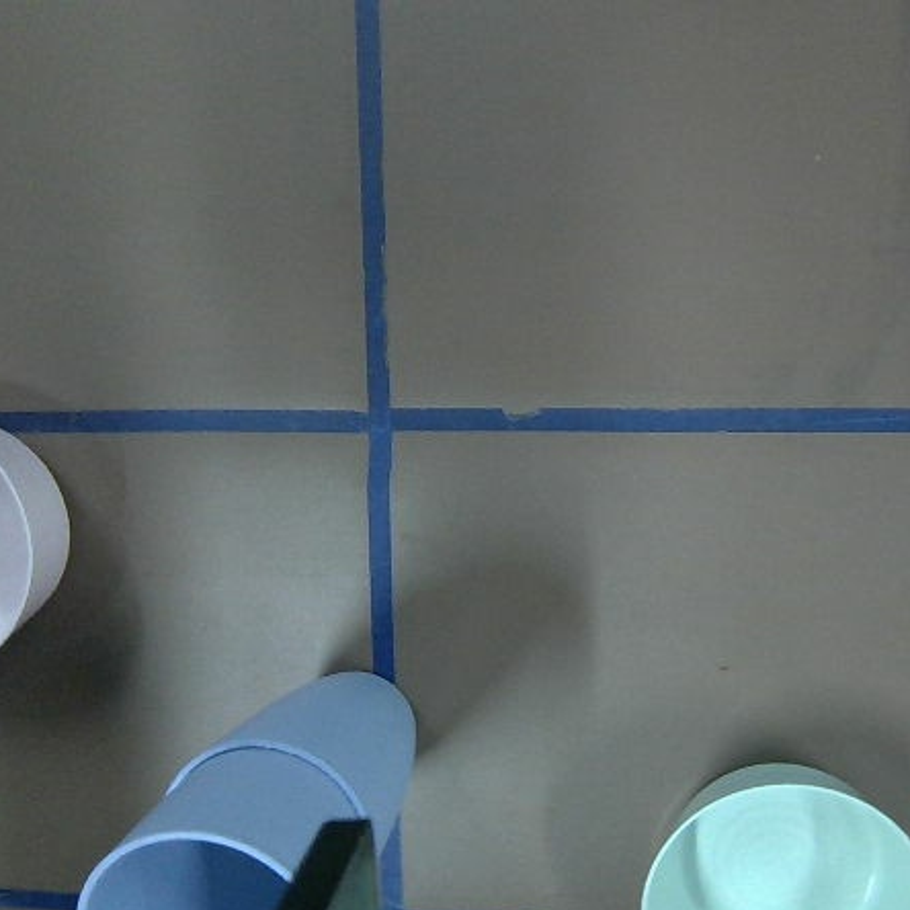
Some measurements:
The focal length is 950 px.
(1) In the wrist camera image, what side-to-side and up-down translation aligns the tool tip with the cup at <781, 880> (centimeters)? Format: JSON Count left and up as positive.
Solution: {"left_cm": -7.4, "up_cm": -14.2}
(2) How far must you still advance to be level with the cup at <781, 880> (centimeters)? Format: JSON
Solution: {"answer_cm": 25.6}
